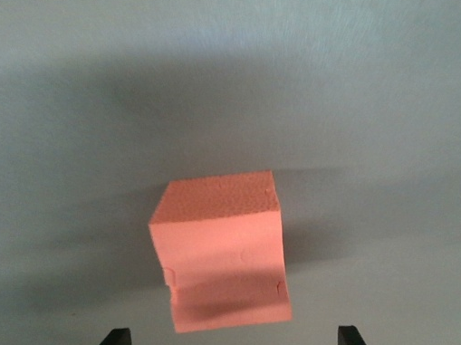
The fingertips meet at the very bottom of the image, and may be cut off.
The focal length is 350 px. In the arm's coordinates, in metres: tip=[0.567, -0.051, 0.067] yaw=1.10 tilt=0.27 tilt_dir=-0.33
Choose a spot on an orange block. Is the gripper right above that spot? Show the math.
Orange block: pixel (215, 225)
Spot straight below the gripper: (235, 309)
Offset right in the image ≈ -0.008 m
Offset up in the image ≈ 0.046 m
Image right, in the arm's axes = (cos(yaw), sin(yaw)) = (cos(1.10), sin(1.10)) = (0.454, 0.891)
Image up, in the arm's axes = (-sin(yaw), cos(yaw)) = (-0.891, 0.454)
Move = offset right * image right + offset up * image up = -0.008 * (0.454, 0.891) + 0.046 * (-0.891, 0.454) = (-0.045, 0.014) m
Goal = tip + move = (0.567, -0.051) + (-0.045, 0.014) = (0.522, -0.037) m
Distance to move = sqrt((-0.045)^2 + 0.014^2) = 0.047 m
Lined up (within 0.02 m)? 0.047 >= 0.02, so no
